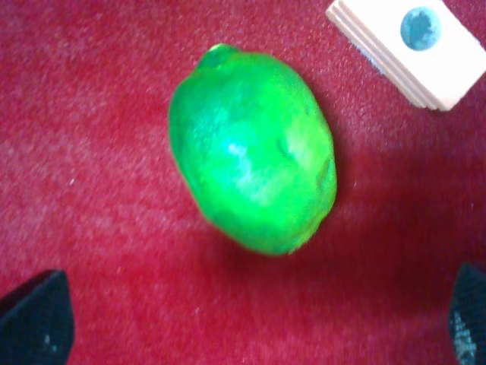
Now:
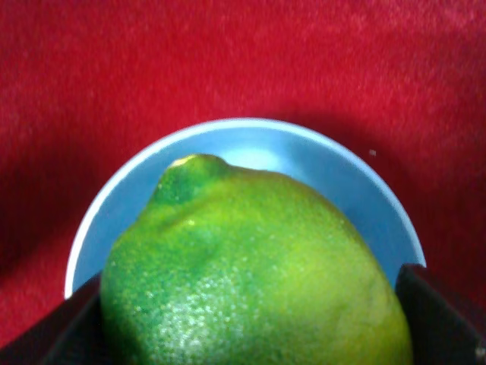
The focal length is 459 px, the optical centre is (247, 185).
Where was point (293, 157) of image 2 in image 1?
out of view
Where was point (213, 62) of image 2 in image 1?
out of view
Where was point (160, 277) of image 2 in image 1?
moved
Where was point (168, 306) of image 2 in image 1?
moved
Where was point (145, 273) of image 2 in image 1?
moved
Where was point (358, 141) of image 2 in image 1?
out of view
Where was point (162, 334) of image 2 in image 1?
moved
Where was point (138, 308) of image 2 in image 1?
moved
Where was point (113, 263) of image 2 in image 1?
moved
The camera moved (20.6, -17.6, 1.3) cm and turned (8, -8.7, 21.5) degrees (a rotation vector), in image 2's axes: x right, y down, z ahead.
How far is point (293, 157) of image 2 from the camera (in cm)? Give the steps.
In image 1: out of view, so can't triangulate
Depth ≈ 17.5 cm
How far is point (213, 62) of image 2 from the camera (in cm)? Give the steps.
In image 1: out of view, so can't triangulate
Depth ≈ 19.4 cm
